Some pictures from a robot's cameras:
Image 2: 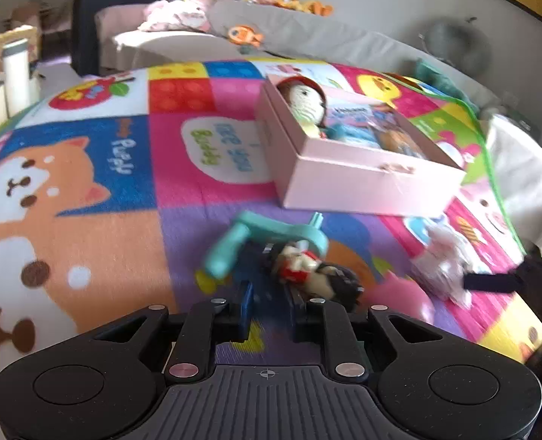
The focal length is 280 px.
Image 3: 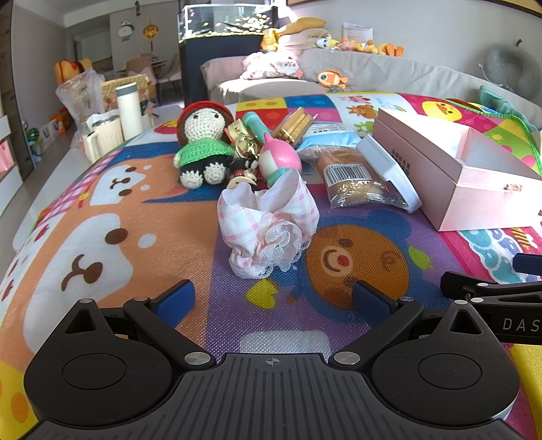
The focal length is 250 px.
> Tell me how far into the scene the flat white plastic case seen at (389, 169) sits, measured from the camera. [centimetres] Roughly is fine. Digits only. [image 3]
18
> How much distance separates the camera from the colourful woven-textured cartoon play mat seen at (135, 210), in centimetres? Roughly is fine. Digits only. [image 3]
22
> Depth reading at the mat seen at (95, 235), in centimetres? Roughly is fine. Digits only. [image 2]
17
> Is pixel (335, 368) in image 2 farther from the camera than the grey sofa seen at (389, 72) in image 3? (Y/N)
N
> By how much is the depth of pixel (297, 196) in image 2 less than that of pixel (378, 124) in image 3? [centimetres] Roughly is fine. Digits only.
8
